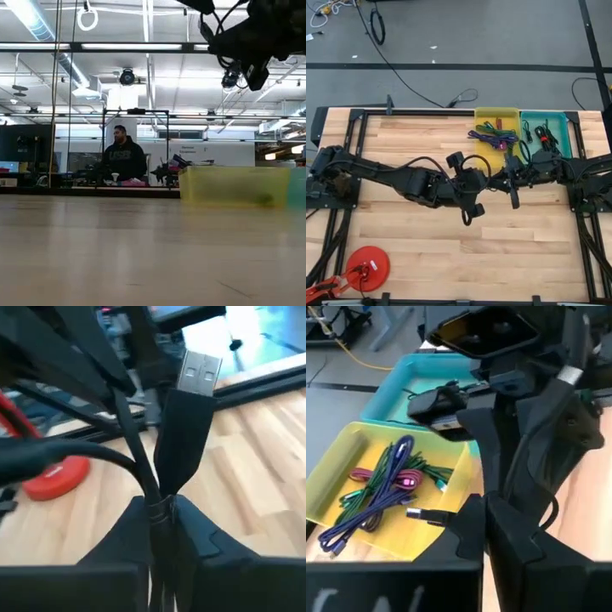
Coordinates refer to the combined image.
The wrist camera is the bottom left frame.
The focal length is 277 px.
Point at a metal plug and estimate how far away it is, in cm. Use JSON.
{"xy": [200, 368], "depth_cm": 10.0}
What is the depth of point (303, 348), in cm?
280.2
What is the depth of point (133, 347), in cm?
51.9
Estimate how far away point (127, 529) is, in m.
0.075
